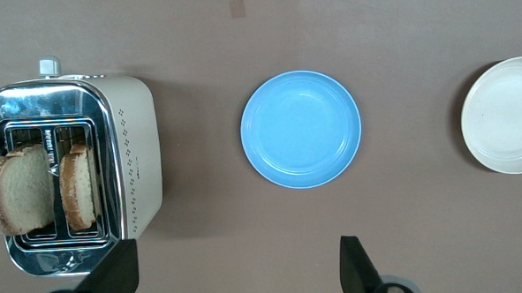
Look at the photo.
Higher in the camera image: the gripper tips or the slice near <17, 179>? The slice near <17, 179>
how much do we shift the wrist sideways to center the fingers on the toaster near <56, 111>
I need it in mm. left by 229
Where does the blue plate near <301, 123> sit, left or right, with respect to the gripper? right
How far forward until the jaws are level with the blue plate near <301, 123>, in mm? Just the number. 418
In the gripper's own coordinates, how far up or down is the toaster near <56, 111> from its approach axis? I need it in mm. up by 46
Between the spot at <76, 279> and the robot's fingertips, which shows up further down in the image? The spot at <76, 279>
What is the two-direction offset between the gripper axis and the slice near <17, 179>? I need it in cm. left by 26.9 / down by 3.1
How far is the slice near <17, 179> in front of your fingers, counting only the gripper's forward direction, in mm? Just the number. 219
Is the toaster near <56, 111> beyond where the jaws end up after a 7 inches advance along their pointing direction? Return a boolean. True
